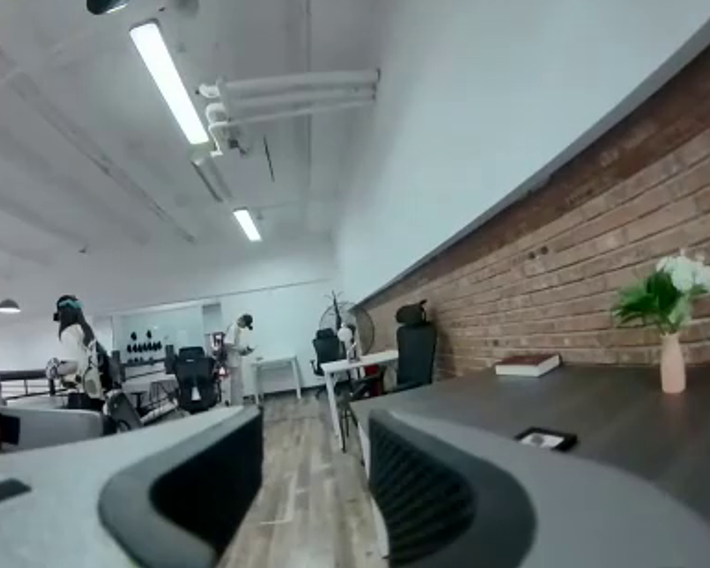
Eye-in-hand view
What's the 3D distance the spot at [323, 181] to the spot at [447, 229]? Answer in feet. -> 9.2
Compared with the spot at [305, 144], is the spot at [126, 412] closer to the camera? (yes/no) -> yes
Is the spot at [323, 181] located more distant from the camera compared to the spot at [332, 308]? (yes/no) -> no
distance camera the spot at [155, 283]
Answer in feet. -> 13.8
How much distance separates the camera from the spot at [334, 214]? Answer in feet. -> 16.2
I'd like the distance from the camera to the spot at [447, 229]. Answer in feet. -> 4.9
